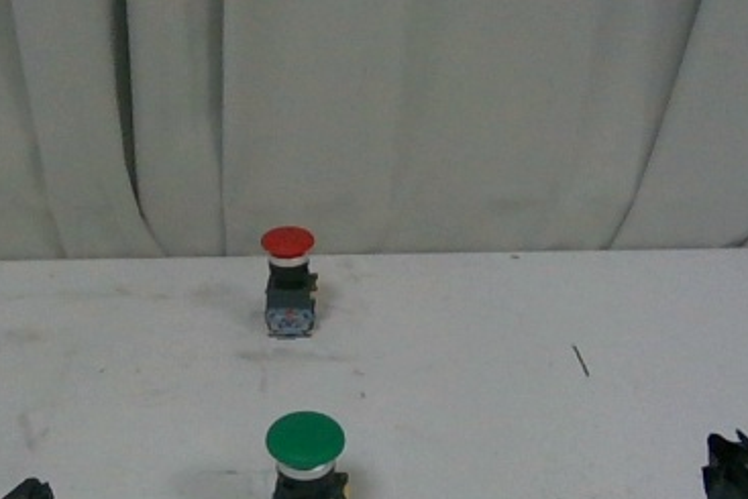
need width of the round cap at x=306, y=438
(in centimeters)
3.8 centimeters
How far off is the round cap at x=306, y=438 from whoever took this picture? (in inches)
15.6 inches
